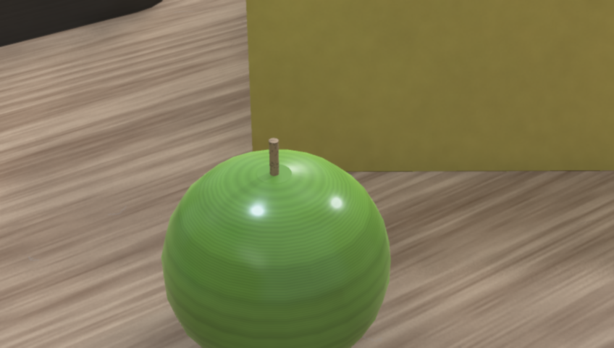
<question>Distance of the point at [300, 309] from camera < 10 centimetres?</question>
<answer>no</answer>
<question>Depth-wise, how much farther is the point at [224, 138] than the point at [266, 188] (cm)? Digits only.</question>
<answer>13.2</answer>
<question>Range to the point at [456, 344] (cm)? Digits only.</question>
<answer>25.5</answer>
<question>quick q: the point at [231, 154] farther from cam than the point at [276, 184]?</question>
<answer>yes</answer>
